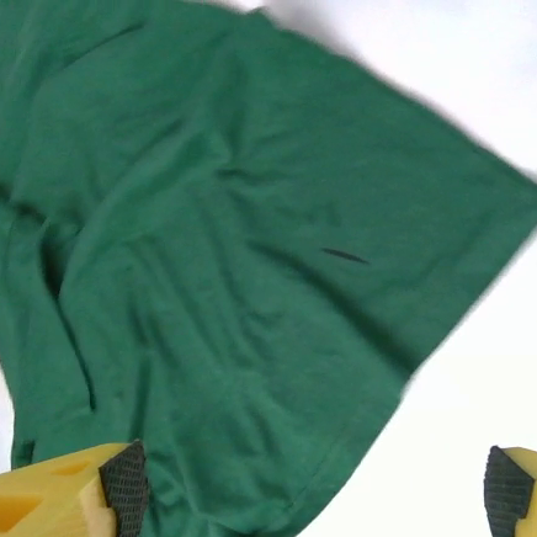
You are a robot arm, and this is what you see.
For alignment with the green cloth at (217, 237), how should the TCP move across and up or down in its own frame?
left: 7.1 cm, down: 4.8 cm
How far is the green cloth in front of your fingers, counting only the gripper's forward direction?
26.5 cm
